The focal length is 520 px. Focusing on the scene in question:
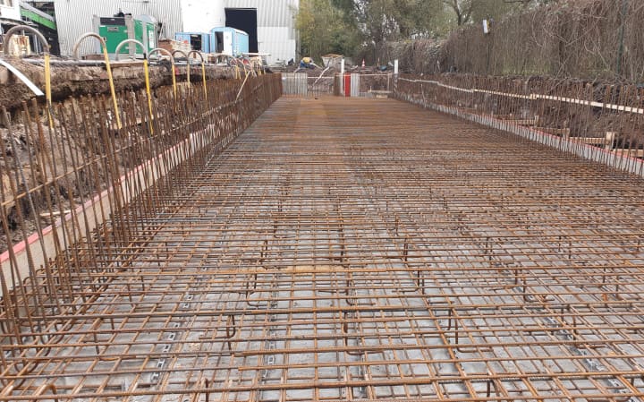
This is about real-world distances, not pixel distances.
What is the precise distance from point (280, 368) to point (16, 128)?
2947mm

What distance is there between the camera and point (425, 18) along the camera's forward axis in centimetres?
2511

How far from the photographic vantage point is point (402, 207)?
3.99 meters

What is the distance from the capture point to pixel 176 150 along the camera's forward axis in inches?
182

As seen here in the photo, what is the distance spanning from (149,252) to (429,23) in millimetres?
24771

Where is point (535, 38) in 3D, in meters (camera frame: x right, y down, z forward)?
(3.38, -2.58, 8.20)

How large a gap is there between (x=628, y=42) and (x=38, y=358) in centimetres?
675

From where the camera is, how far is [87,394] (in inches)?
68.6

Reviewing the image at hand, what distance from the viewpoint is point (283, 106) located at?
12711mm

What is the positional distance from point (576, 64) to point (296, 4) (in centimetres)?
2713

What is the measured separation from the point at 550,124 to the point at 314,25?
2623 centimetres

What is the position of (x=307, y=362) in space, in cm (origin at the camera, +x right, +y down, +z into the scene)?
(-6, 66, 212)

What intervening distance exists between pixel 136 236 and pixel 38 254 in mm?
633

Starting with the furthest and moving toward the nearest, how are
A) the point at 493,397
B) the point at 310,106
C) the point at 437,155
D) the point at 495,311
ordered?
the point at 310,106 → the point at 437,155 → the point at 495,311 → the point at 493,397

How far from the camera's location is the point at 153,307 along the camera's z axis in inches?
94.4

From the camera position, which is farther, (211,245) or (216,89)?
(216,89)

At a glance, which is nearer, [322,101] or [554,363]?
[554,363]

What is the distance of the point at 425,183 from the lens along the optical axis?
15.3ft

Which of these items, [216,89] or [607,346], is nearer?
[607,346]

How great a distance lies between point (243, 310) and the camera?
7.72 ft

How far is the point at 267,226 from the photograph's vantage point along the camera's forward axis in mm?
3564

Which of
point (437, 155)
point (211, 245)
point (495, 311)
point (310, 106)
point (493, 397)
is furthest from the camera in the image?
point (310, 106)

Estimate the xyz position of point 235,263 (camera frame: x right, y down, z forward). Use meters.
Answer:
(-0.49, 0.36, 2.94)
